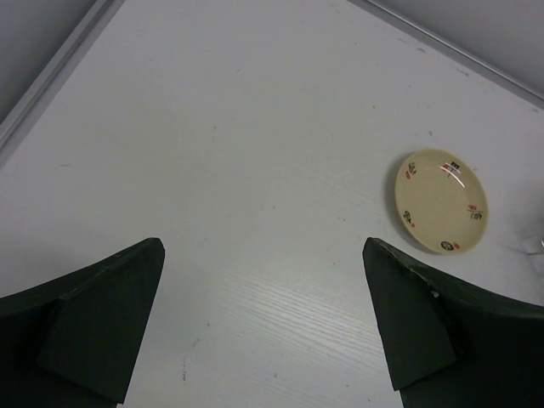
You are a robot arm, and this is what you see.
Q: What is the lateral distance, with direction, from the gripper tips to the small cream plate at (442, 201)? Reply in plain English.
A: The arm's lateral step to align the jaws with the small cream plate is 241 mm right.
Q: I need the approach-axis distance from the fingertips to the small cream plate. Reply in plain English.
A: In the gripper's forward direction, the gap from the tips to the small cream plate measures 217 mm.
